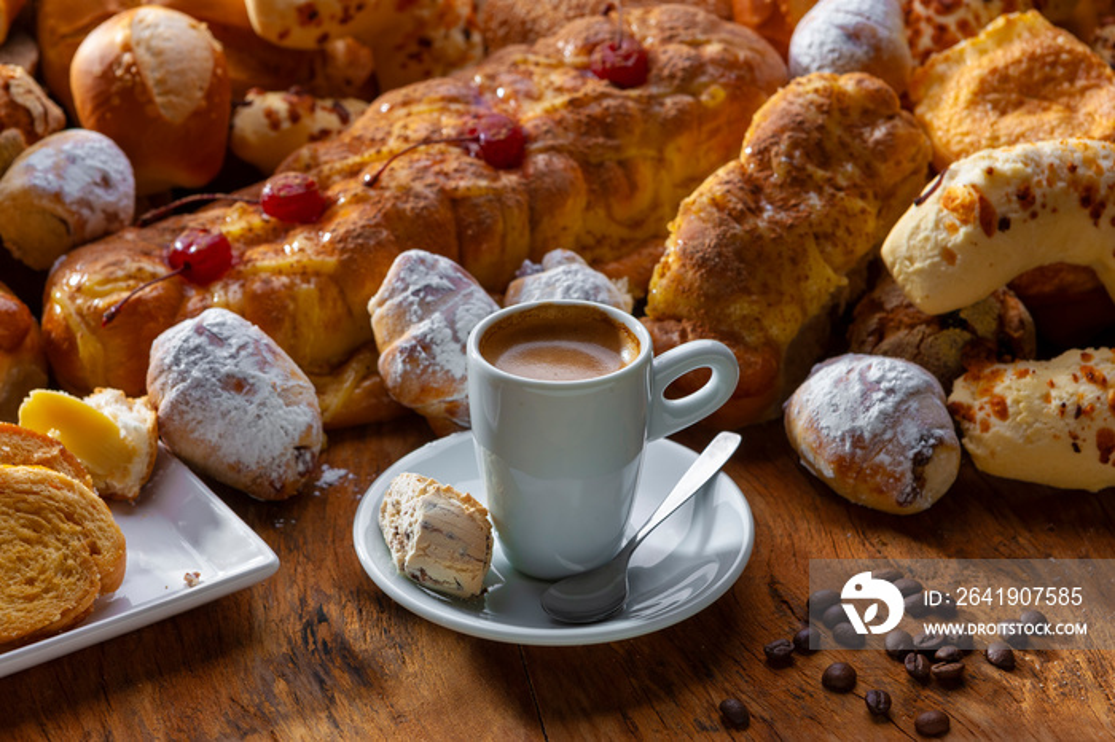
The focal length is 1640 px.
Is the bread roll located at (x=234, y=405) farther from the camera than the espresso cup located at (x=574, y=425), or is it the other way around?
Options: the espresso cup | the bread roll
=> the bread roll
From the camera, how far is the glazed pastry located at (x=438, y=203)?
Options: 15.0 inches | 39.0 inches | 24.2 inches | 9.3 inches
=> 24.2 inches
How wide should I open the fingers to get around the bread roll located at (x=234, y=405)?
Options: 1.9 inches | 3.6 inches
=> 1.9 inches
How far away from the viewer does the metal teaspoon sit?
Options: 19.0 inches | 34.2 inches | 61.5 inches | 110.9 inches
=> 19.0 inches
